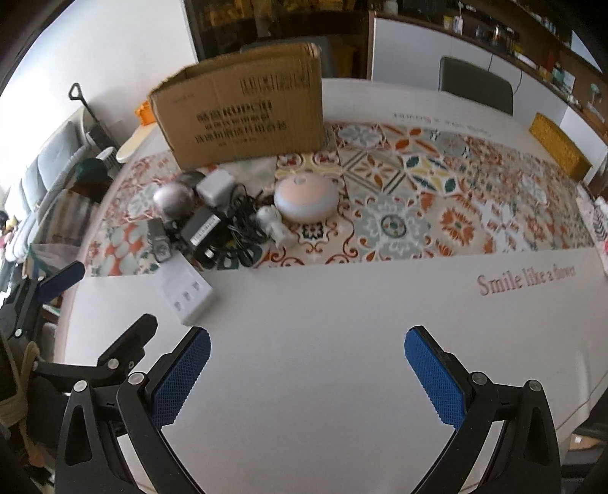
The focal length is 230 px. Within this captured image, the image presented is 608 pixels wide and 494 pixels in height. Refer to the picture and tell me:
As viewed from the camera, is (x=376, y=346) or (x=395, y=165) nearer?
(x=376, y=346)

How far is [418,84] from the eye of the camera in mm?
795

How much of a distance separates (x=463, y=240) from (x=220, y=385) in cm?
29.8

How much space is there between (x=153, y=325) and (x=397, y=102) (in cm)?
59.1

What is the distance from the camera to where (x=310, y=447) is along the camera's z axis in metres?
0.147

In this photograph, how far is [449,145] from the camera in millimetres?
332

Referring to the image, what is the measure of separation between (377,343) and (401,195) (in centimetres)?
18.3

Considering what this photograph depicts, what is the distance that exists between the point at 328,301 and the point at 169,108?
30.4 centimetres

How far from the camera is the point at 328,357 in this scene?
18.5 centimetres

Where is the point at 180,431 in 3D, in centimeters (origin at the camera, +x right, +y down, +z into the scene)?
(-11.8, 15.8, 15.2)

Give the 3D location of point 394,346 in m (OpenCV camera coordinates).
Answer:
(0.076, 0.074, 0.185)

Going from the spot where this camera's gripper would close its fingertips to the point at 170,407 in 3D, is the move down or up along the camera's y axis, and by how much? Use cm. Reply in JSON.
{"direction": "down", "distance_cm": 1.8}

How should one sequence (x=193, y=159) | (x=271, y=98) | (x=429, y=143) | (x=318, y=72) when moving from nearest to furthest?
(x=318, y=72), (x=271, y=98), (x=193, y=159), (x=429, y=143)

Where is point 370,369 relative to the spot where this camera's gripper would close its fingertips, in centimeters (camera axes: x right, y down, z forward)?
(5.2, 5.4, 4.8)

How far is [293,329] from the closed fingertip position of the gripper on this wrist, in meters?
0.074

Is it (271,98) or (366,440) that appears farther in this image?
(271,98)

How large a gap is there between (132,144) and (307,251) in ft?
4.677

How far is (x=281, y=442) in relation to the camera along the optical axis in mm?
150

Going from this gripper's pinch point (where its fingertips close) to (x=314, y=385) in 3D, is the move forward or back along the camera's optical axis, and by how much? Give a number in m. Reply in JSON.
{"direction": "forward", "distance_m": 0.045}

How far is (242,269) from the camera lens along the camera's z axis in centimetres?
23.0

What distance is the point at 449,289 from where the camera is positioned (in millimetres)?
206

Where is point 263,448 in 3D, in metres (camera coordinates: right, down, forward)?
(-0.037, 0.156, 0.148)

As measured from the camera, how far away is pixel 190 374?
8.5cm

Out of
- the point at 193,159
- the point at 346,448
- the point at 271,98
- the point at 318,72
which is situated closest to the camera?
the point at 346,448

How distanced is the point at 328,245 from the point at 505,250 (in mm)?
233

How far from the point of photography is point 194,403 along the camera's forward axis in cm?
16.6

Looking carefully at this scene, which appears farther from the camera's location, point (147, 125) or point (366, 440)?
point (147, 125)
